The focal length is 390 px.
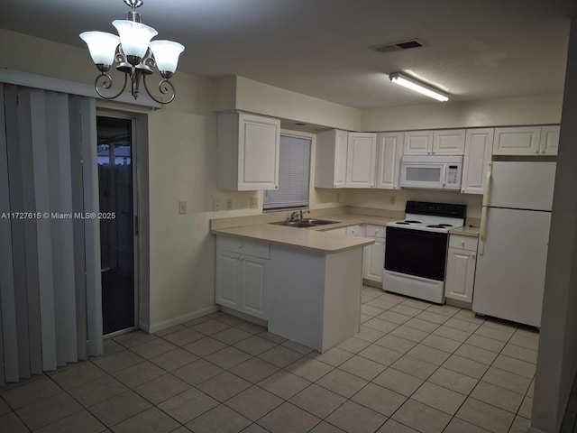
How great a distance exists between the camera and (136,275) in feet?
11.8

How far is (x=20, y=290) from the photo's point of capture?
8.78 ft

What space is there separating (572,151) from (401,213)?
3.39 m

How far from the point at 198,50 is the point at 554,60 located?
256cm

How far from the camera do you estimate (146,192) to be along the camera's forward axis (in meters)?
3.41

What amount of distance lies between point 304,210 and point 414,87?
2.17 meters

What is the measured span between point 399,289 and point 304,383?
7.79 feet

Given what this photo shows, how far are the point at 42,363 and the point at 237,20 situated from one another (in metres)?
2.69

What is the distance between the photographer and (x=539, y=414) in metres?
2.26

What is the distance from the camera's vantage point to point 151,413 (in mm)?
2385

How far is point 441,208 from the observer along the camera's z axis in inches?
195

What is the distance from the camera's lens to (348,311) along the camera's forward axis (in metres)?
3.47

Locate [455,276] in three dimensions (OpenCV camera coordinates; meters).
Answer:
(1.87, 0.67, 4.35)

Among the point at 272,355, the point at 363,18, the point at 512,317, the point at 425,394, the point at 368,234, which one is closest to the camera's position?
the point at 363,18

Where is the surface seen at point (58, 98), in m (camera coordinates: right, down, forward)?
(-1.60, -0.82, 2.71)

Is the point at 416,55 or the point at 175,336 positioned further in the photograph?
the point at 175,336

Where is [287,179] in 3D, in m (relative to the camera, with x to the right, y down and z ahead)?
(-0.02, -0.46, 4.95)

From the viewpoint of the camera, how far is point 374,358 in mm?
3156

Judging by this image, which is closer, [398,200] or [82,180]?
[82,180]

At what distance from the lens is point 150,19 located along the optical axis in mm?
2266

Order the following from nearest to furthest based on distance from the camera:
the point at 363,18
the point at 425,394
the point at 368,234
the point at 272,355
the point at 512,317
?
the point at 363,18 → the point at 425,394 → the point at 272,355 → the point at 512,317 → the point at 368,234

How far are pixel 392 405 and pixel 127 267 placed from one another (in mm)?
2494

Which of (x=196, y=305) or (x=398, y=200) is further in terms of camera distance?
(x=398, y=200)
